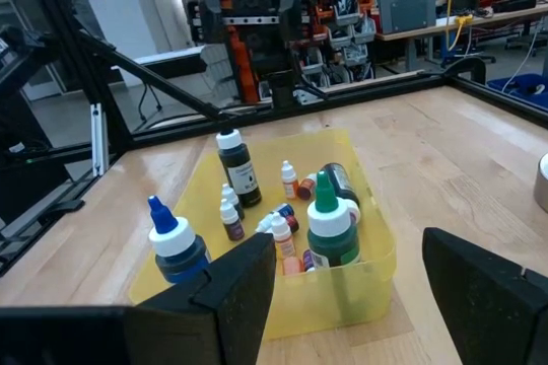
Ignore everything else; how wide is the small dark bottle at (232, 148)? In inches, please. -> 1.2 inches
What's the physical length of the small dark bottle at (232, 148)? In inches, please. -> 3.8 inches
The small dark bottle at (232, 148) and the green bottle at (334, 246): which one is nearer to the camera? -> The green bottle
